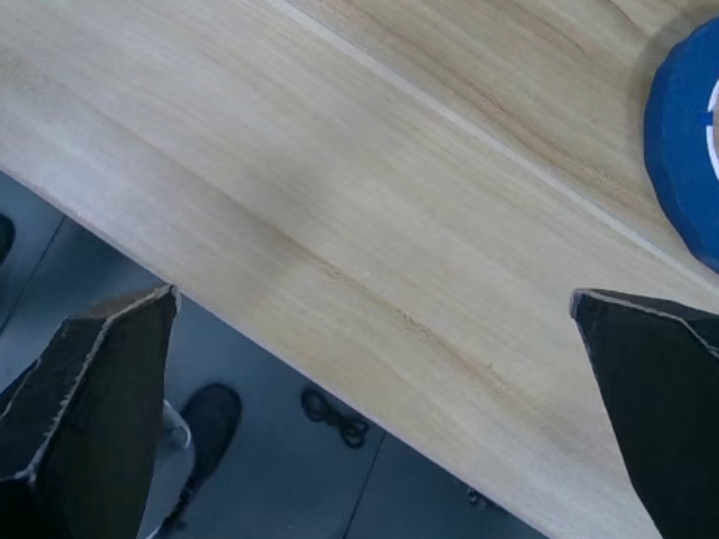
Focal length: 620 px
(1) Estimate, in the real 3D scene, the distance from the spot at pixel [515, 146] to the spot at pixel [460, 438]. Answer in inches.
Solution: 3.9 inches
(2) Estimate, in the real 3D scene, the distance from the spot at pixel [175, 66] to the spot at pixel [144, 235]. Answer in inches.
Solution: 2.2 inches
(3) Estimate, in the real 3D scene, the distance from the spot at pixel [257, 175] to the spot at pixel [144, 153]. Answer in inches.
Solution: 1.4 inches
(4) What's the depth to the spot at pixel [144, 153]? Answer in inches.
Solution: 7.4 inches
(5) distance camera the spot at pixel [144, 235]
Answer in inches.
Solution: 7.3 inches
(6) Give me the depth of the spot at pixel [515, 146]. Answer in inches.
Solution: 8.5 inches
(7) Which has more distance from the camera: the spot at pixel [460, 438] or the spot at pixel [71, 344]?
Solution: The spot at pixel [460, 438]
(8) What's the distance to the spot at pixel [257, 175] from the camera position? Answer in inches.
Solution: 7.7 inches
